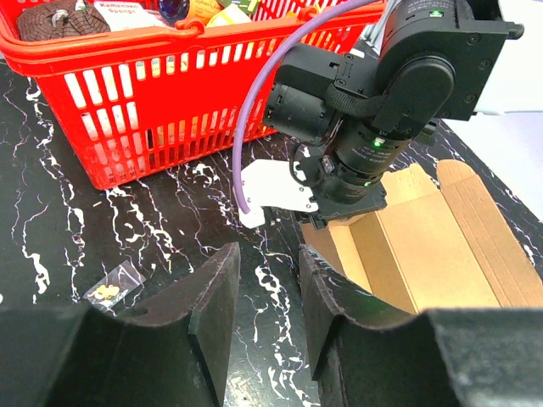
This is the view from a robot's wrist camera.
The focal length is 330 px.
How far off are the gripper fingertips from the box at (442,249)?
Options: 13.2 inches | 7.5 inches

13.2 inches

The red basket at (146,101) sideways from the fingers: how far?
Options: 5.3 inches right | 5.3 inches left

5.3 inches left

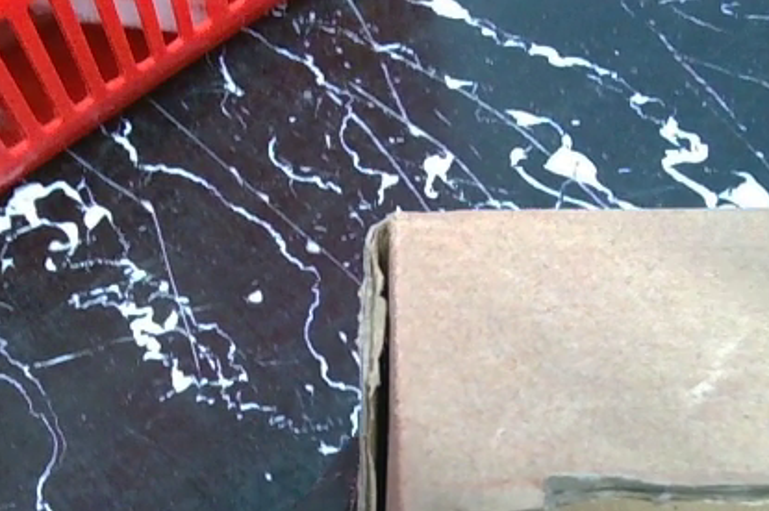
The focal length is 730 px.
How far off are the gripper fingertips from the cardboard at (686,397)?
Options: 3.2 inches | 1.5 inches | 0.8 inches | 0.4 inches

3.2 inches

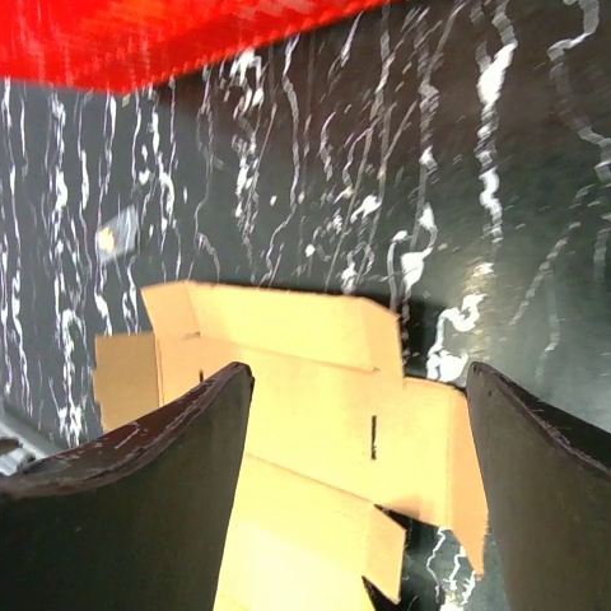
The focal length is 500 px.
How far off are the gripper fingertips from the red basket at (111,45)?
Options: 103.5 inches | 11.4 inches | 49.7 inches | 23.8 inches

11.4 inches

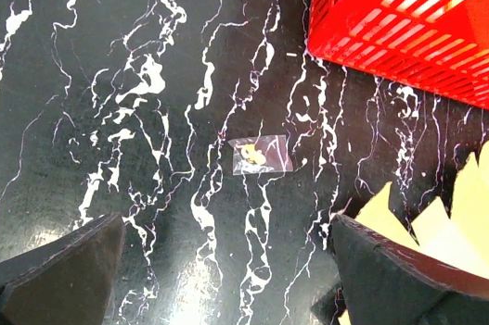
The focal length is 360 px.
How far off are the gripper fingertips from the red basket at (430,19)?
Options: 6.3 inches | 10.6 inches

10.6 inches

